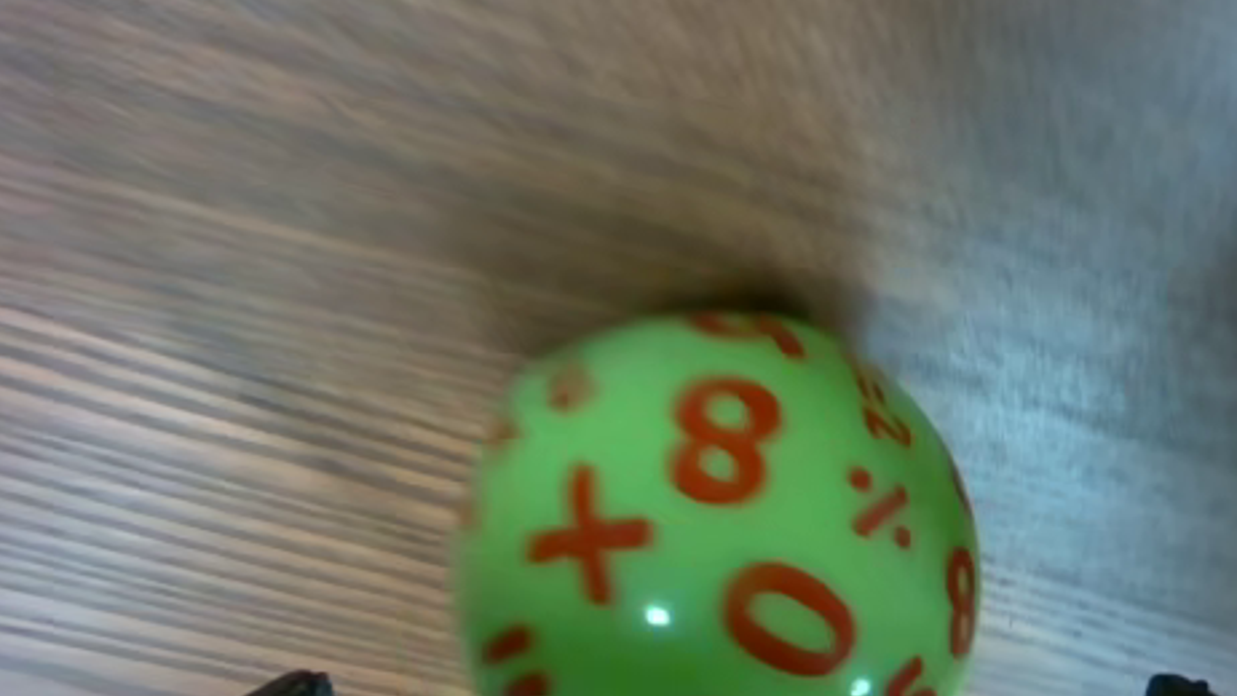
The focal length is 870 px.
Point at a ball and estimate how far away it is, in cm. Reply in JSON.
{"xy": [718, 568], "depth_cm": 8.1}
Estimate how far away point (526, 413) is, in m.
0.092
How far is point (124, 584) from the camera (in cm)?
16.7
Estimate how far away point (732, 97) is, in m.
0.102
